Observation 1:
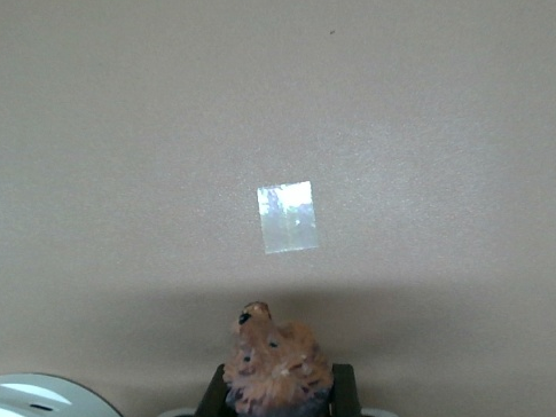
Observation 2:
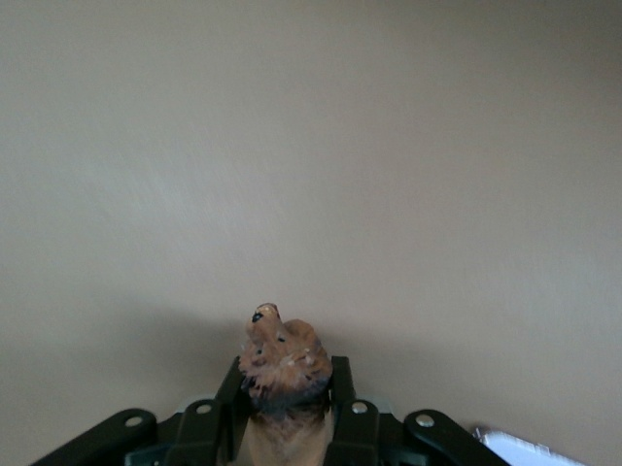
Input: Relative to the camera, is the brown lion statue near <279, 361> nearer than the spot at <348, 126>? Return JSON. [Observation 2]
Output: {"value": true}
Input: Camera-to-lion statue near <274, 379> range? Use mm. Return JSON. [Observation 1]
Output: {"value_mm": 120}
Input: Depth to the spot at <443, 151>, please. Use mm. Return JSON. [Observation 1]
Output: {"value_mm": 192}
